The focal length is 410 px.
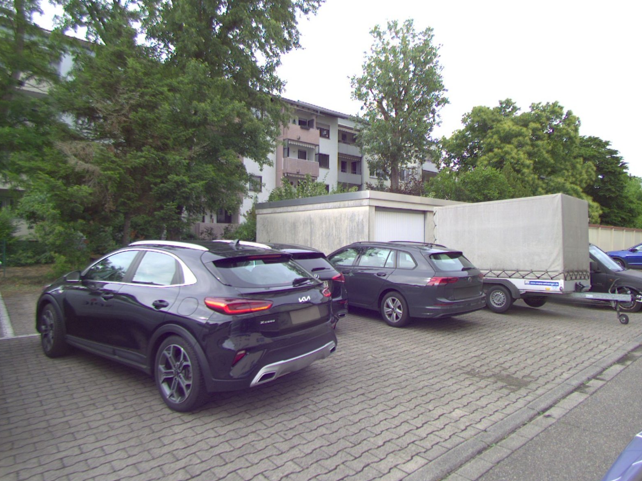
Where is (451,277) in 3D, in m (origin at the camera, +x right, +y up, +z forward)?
(2.20, -0.60, 6.80)

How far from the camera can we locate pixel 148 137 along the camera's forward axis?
12493 millimetres

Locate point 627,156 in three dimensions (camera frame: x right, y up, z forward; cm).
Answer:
(2865, 759, 3756)

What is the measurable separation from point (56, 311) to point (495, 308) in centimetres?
810

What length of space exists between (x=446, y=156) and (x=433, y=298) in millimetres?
34727

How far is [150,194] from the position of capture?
12.6 metres

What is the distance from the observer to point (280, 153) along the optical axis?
108 feet

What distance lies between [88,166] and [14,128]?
7713mm

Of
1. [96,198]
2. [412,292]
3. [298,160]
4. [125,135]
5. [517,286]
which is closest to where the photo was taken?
[412,292]

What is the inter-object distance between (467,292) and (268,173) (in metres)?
27.8

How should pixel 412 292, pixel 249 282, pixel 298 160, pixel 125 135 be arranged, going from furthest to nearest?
pixel 298 160 > pixel 125 135 > pixel 412 292 > pixel 249 282

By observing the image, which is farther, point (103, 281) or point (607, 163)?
point (607, 163)

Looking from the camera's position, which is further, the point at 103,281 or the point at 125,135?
the point at 125,135

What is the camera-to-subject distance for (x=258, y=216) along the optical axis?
1507cm

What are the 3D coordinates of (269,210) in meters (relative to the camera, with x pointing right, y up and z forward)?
(-1.82, 1.04, 14.48)

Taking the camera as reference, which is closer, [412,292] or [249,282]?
[249,282]

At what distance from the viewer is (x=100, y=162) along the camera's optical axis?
36.8 feet

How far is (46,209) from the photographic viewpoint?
10416 mm

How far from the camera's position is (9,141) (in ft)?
45.3

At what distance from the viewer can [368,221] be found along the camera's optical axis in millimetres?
10889

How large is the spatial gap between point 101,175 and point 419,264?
8.87 meters

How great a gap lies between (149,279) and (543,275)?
753 cm

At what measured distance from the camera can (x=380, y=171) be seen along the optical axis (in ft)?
118
